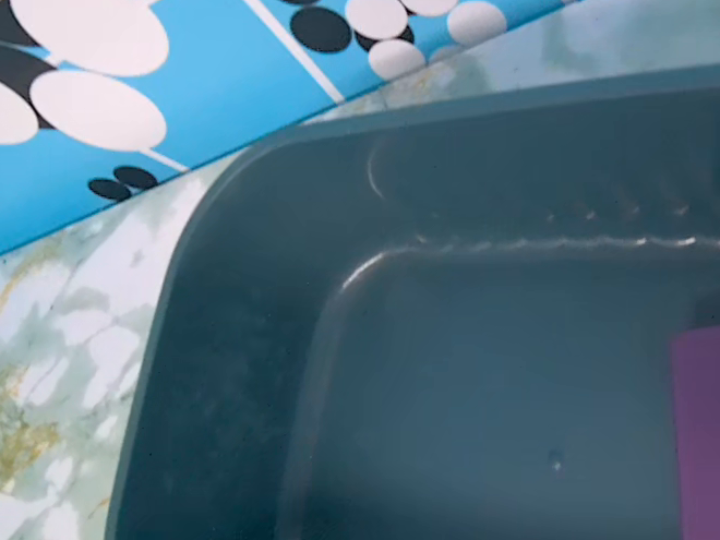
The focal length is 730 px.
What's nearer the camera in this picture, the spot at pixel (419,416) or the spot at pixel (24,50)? The spot at pixel (419,416)
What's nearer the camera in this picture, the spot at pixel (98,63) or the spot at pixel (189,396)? The spot at pixel (189,396)
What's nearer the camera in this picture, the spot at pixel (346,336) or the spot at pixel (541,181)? The spot at pixel (541,181)
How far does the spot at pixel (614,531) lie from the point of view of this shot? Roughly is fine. ~20cm
